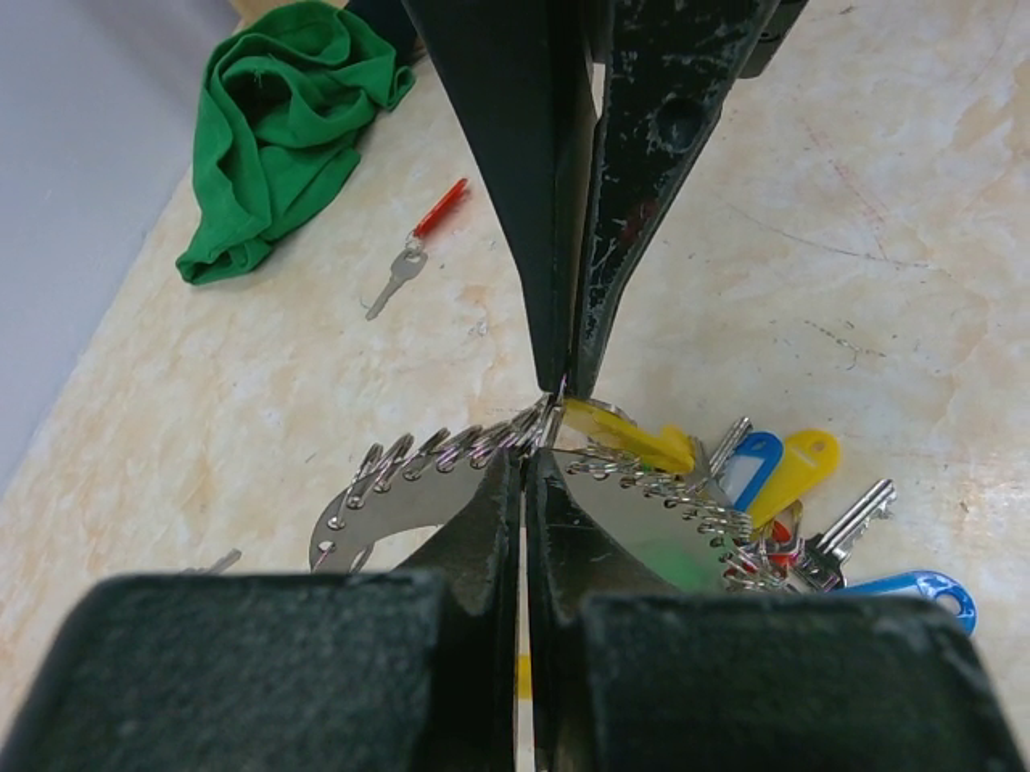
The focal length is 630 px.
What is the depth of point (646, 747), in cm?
3.0
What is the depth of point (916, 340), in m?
0.222
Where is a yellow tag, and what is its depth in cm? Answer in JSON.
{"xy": [667, 451], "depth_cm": 17.1}
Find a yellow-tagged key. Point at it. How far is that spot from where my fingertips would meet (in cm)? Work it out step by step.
Where the fingertips would meet: at (527, 467), depth ≈ 14.9 cm
Yellow-tagged key: at (810, 459), depth ≈ 21.4 cm
Ahead = object depth - fingertip depth = 21.4 - 14.9 = 6.5 cm
Right of the fingertips ≈ 9.7 cm
Down from the fingertips ≈ 0.6 cm
Straight-line distance = sqrt(ahead^2 + right^2 + down^2) = sqrt(6.5^2 + 9.7^2 + 0.6^2) = 11.7 cm
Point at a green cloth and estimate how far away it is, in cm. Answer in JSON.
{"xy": [295, 84], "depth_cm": 42.6}
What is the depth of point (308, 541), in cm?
31.6
